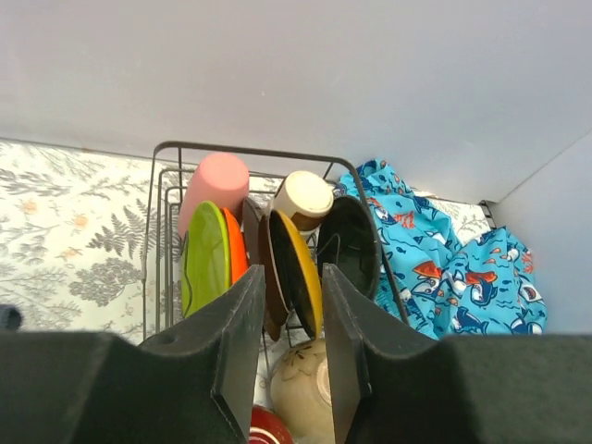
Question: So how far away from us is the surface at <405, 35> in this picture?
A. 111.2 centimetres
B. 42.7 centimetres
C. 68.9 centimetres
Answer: B

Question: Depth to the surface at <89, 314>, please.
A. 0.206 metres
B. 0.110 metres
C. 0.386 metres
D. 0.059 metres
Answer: C

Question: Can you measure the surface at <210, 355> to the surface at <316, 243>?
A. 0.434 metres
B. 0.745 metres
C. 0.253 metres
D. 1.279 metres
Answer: A

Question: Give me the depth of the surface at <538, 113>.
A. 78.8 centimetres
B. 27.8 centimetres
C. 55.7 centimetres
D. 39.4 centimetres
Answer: C

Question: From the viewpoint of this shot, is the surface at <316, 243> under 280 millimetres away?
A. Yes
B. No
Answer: B

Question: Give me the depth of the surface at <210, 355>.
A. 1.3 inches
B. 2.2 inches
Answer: B

